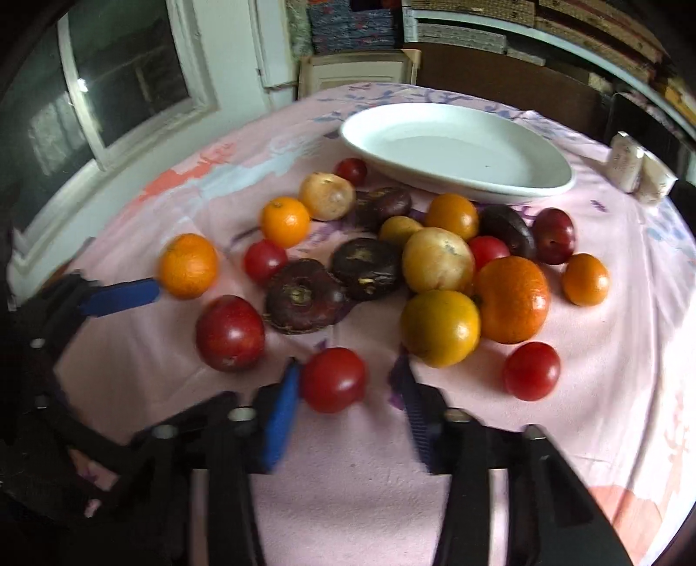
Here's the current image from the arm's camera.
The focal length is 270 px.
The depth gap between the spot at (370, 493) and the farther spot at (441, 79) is 735 mm.
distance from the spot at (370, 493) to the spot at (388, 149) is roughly 299 mm
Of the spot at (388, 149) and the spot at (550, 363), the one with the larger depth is the spot at (388, 149).
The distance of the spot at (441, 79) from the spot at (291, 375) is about 1285 mm.
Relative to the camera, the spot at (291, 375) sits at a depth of 104 mm.
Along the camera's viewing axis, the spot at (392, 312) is 148 mm out.
